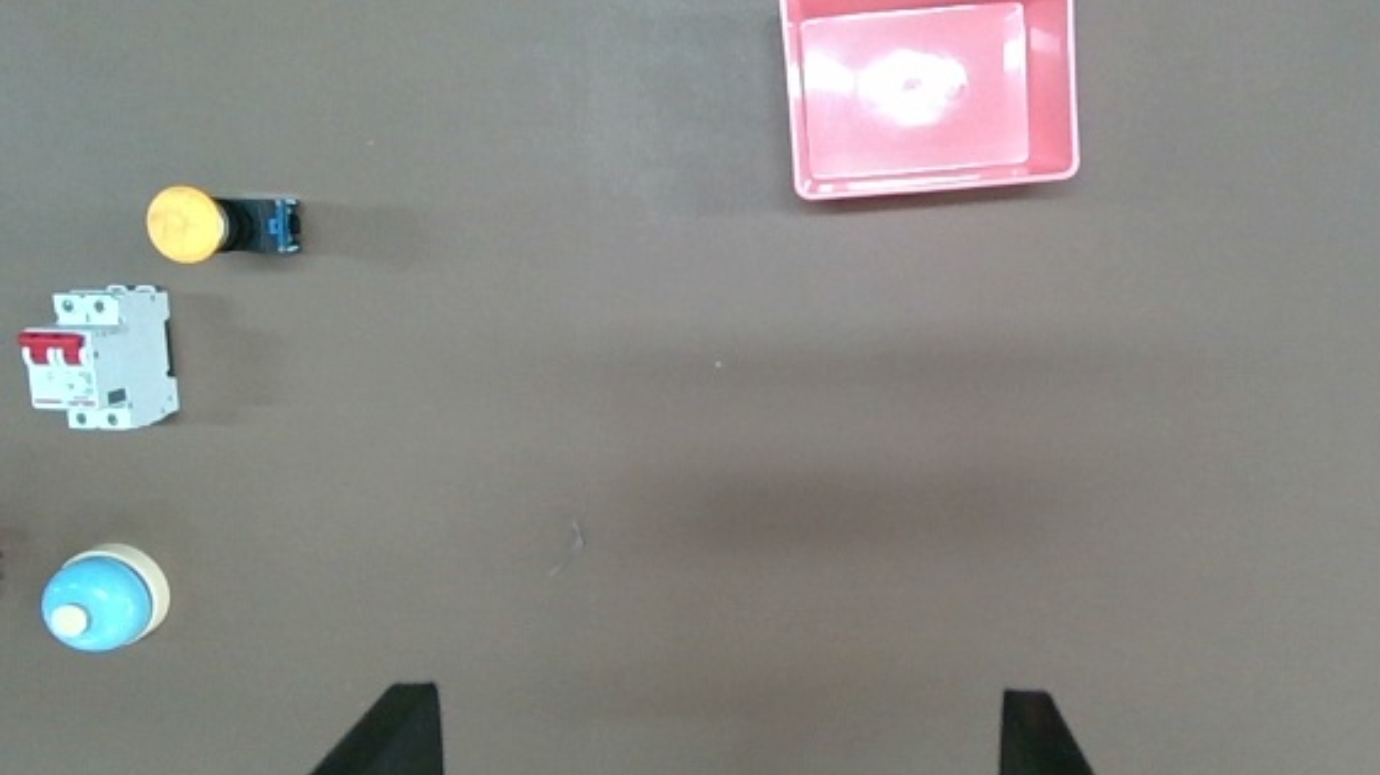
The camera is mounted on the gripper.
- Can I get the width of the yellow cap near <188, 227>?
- 0.039 m.
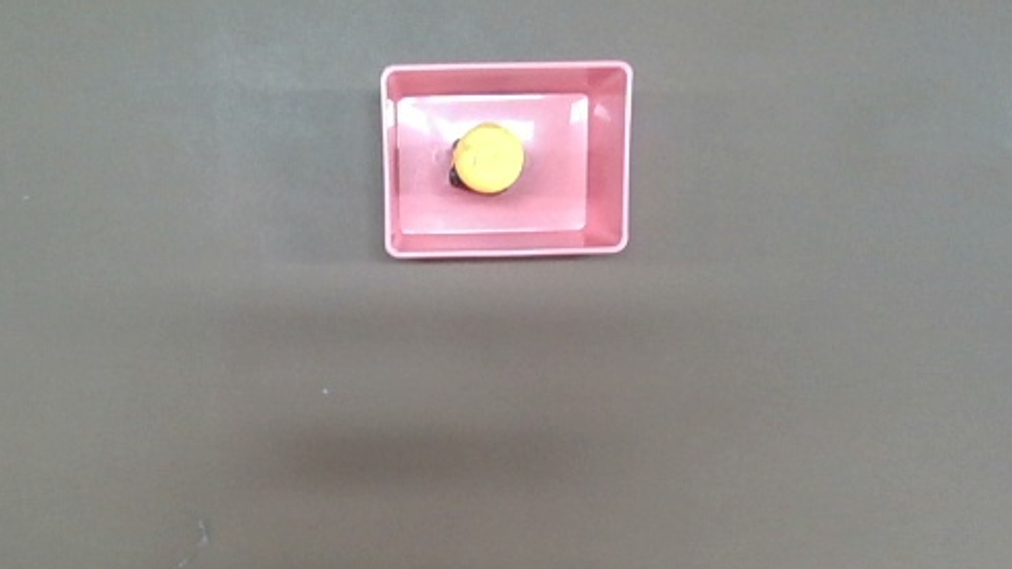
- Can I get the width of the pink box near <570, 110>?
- 0.150 m.
